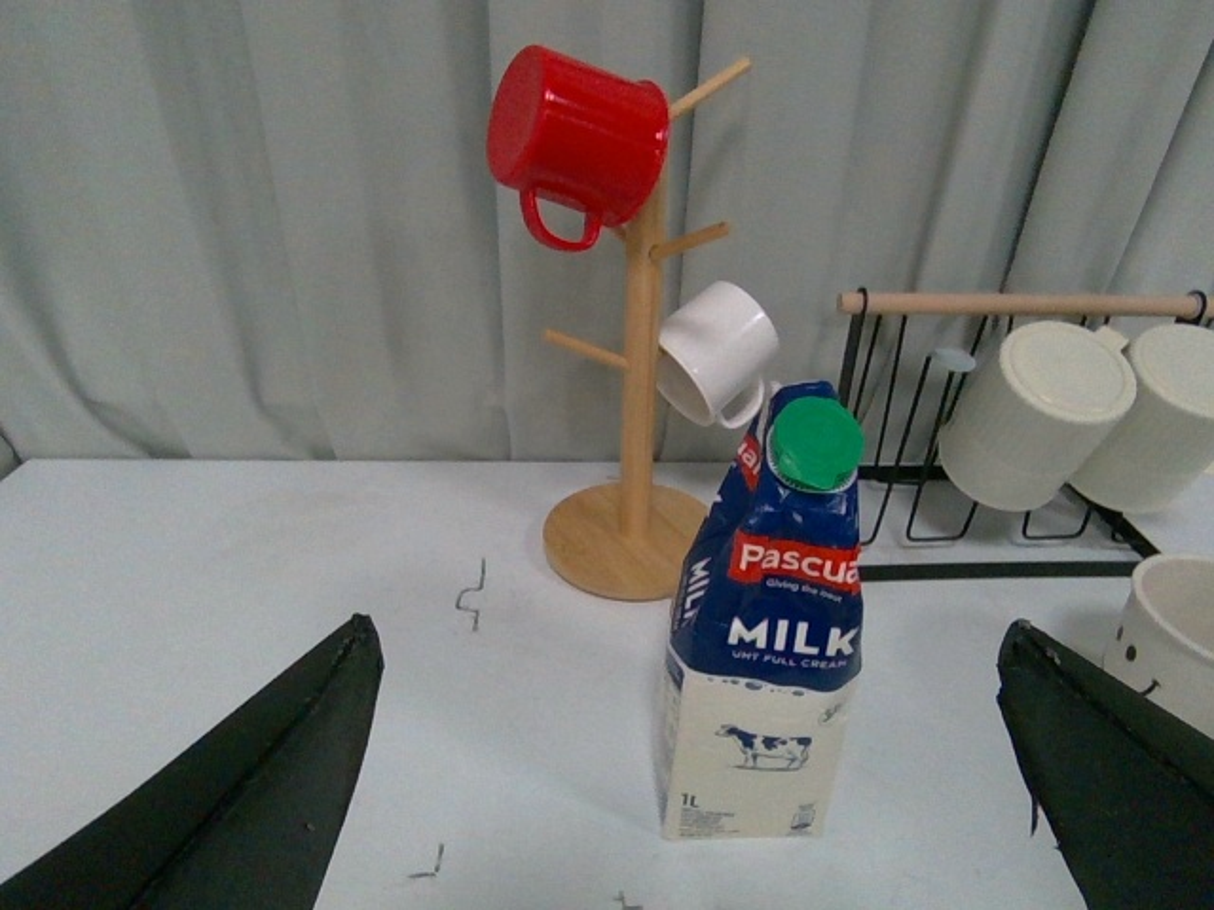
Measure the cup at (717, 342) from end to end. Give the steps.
Real size ~ 9.2 cm
Edge pixels: (697, 424), (732, 284)
Apparent size = sqrt((732 - 697)**2 + (424 - 284)**2) = 144 px
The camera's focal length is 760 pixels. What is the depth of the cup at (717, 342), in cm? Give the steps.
Depth = focal length * real size / apparent size = 760 * 9.2 / 144 = 48.6 cm
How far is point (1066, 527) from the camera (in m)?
0.543
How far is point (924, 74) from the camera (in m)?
0.459
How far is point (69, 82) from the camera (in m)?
0.438
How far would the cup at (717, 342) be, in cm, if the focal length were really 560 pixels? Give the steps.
Depth = focal length * real size / apparent size = 560 * 9.2 / 144 = 35.8 cm
